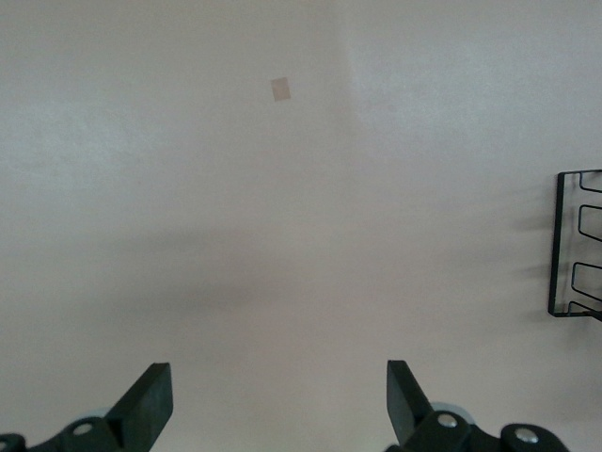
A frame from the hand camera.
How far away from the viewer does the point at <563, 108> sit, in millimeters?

Approximately 518 mm.

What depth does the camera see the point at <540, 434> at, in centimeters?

About 9.3 cm.

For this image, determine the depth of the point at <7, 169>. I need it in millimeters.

Maybe 547 mm.

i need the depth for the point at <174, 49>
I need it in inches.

The camera is 20.1 in from the point at <174, 49>.

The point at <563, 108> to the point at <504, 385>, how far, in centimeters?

My estimate is 44.3 cm.

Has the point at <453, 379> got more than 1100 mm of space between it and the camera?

no

